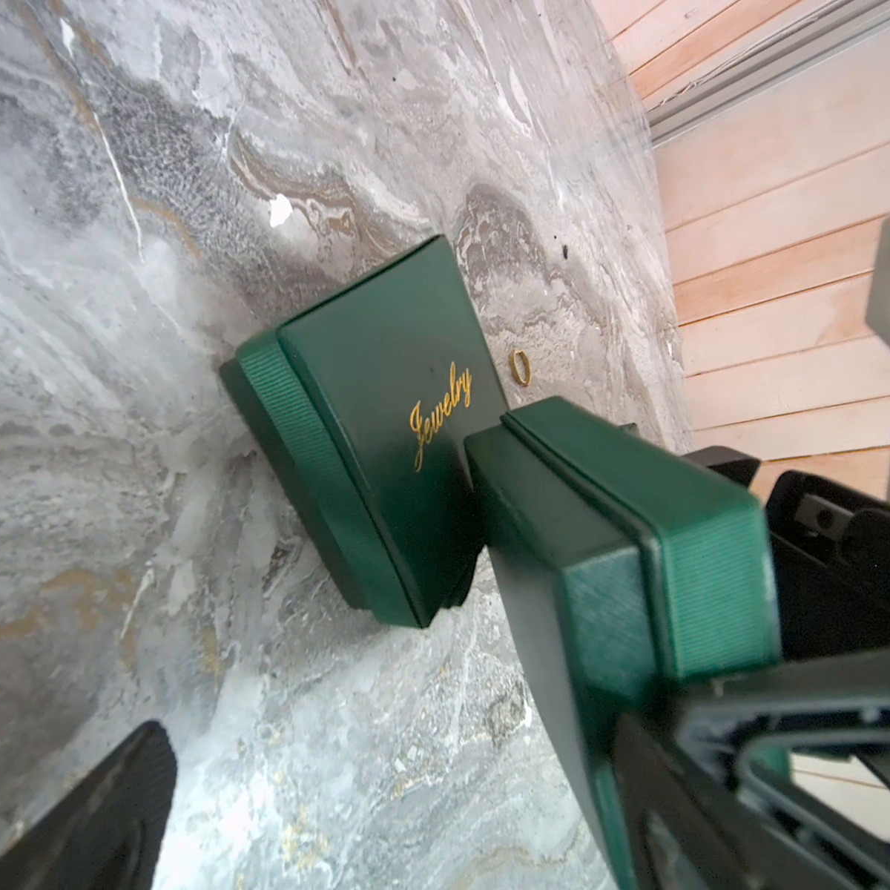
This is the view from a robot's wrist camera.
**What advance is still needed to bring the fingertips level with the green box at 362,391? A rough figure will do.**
6 cm.

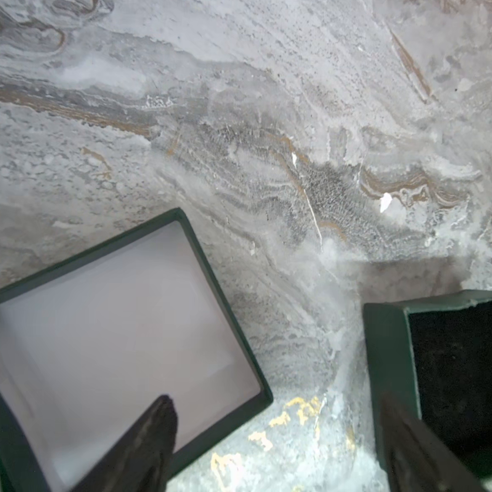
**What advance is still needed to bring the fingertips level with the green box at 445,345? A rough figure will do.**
5 cm.

